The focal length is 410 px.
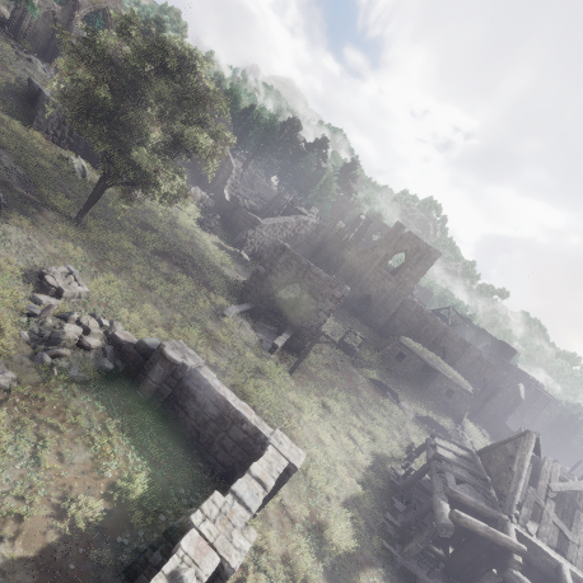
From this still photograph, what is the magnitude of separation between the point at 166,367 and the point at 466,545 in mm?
14156

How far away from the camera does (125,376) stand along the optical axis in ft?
43.7

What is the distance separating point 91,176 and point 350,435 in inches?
963

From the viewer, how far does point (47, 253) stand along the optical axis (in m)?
16.0

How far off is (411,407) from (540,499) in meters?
16.9

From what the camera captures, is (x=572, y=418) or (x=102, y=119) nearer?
(x=102, y=119)

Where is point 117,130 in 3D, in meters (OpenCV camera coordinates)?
(-8.08, -7.32, 18.99)

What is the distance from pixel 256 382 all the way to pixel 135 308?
646 centimetres

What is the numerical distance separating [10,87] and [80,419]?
98.5 ft

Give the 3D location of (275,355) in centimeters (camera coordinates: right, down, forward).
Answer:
(-106, 403, 2475)

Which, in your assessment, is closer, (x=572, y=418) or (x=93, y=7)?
(x=93, y=7)

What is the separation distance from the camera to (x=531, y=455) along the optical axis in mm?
19164

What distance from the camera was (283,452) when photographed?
12.1m

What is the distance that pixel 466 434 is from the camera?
35.4 meters

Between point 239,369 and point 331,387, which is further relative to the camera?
point 331,387

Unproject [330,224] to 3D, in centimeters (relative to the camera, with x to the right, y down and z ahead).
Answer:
(416, -733, 4789)

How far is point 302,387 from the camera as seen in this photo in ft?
79.0

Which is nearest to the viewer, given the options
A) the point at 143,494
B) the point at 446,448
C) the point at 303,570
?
the point at 143,494

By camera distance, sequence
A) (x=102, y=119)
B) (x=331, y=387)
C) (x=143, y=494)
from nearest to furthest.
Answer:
(x=143, y=494) → (x=102, y=119) → (x=331, y=387)

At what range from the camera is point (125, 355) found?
538 inches

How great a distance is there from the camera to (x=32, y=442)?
8.89 m

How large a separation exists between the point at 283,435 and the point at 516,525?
425 inches

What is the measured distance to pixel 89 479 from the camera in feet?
30.2
